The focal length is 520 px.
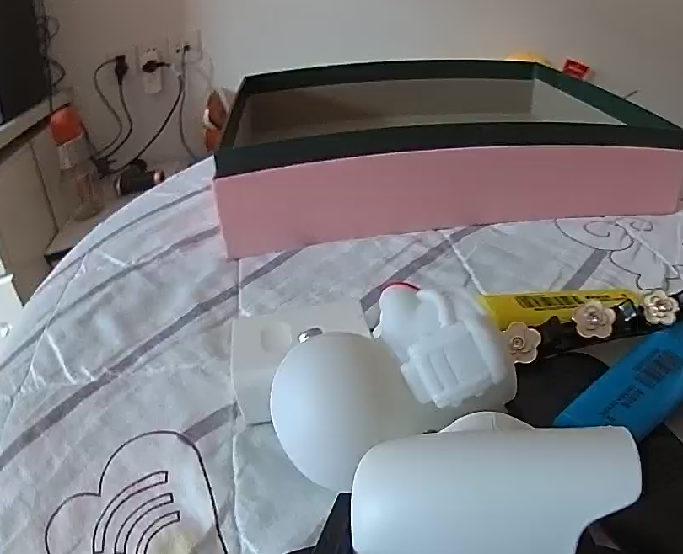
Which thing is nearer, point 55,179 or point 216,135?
point 55,179

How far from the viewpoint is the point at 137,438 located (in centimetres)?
17.1

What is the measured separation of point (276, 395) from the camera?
0.134m

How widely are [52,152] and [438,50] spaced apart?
0.994m

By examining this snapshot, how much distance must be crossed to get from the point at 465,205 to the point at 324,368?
0.176 metres

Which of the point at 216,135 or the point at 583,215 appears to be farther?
the point at 216,135

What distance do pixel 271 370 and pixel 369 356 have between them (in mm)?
50

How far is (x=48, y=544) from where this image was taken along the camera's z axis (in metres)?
0.135

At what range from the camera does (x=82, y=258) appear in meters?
0.304

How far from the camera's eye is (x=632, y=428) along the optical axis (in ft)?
0.411

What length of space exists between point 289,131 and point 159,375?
0.308 metres

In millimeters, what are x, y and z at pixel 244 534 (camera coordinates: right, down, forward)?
(-31, 71, 134)

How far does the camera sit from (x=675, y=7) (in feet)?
4.085

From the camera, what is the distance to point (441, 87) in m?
0.469

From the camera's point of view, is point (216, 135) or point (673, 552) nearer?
point (673, 552)

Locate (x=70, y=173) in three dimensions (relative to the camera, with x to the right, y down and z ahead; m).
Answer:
(-0.626, -0.259, 1.064)

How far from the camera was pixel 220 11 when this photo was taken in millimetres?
1193

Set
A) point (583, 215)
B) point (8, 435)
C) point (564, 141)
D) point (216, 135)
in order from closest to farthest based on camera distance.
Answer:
point (8, 435) < point (564, 141) < point (583, 215) < point (216, 135)

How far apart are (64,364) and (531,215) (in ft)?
0.844

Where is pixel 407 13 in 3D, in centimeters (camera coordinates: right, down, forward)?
(13.8, -70.9, 125.2)

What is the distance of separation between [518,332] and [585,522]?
0.103 metres

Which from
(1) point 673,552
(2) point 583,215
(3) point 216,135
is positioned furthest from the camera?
(3) point 216,135

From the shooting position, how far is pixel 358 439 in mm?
123
